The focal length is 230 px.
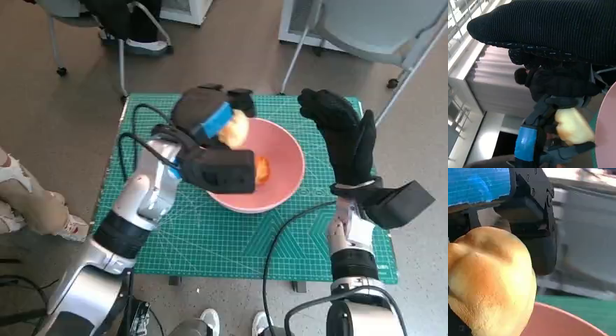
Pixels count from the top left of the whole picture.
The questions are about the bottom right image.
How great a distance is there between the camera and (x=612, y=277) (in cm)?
98.3

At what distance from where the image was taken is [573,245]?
935 mm

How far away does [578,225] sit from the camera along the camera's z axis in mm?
894

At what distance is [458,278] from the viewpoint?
103mm

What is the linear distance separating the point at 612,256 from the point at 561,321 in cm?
76.2

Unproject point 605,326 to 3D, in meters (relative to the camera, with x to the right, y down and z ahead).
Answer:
(0.112, 0.115, 0.379)

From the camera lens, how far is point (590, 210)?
0.865 meters

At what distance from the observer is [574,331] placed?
0.232 metres

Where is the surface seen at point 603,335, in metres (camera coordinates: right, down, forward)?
(0.064, 0.075, 0.219)

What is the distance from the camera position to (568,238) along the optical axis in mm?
924

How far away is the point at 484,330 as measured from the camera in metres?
0.107

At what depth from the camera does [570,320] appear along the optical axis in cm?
23.5

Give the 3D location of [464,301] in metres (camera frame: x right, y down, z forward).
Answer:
(-0.030, 0.022, 0.102)
